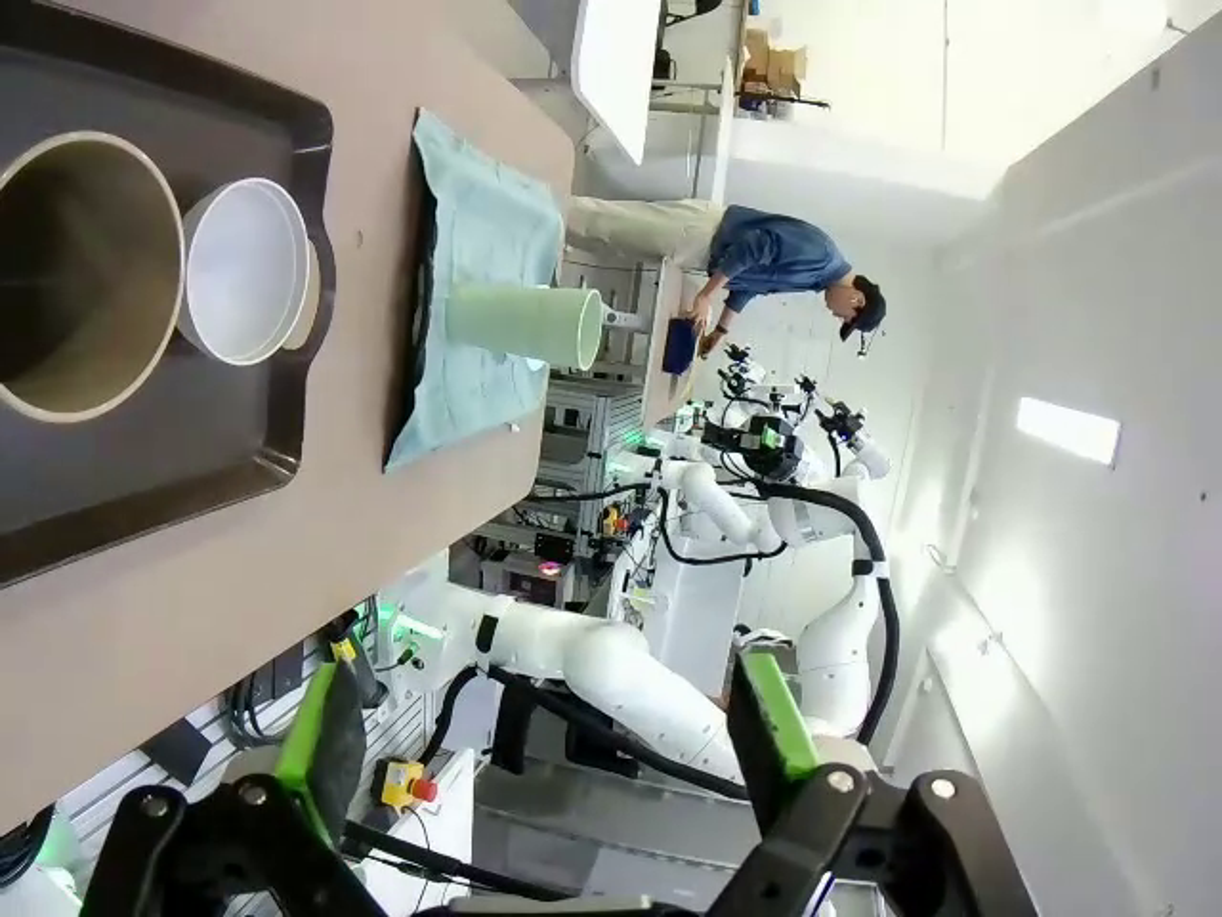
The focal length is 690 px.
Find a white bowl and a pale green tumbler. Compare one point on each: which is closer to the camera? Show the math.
White bowl: at (249, 247), depth ≈ 39.9 cm
Pale green tumbler: at (545, 323), depth ≈ 69.4 cm
Compare the depths: 39.9 < 69.4
Closer to the camera: white bowl
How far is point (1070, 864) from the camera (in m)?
2.021
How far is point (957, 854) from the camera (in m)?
0.076
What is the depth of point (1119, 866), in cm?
172.2
